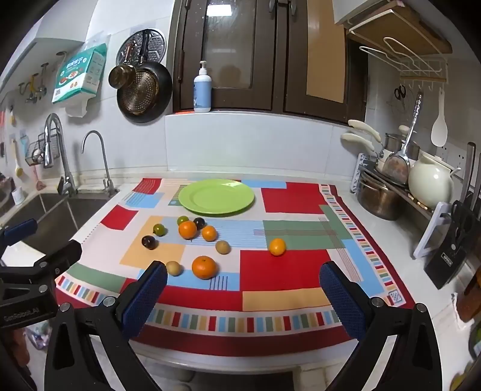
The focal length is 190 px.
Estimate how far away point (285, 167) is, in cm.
63.5
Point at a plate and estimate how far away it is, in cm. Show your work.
Position in the image: (209, 196)
Opposite edges: (178, 196), (254, 196)
Span in the image = 254 - 178 = 76 px
Physical span ~ 21.8 cm
Distance from the camera = focal length * physical span / span in the image = 190 * 21.8 / 76 = 54.5 cm
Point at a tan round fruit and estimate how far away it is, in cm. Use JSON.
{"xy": [222, 247], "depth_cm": 34.1}
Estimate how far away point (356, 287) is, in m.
0.072
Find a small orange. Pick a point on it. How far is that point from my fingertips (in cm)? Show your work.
Where the fingertips would meet: pixel (244, 257), depth ~ 12.9 cm
Small orange: pixel (204, 266), depth ~ 28.2 cm
Ahead = object depth - fingertip depth = 28.2 - 12.9 = 15.3 cm
Right of the fingertips ~ -6.3 cm
Down from the fingertips ~ 5.9 cm
Distance = sqrt(ahead**2 + right**2 + down**2) = sqrt(15.3**2 + (-6.3)**2 + 5.9**2) = 17.6 cm
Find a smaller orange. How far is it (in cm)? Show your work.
Position in the image: (188, 230)
Opposite edges: (181, 223), (194, 236)
Span in the image = sqrt((194 - 181)**2 + (236 - 223)**2) = 18 px
Physical span ~ 3.7 cm
Distance from the camera = focal length * physical span / span in the image = 190 * 3.7 / 18 = 39.1 cm
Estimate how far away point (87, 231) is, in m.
0.356
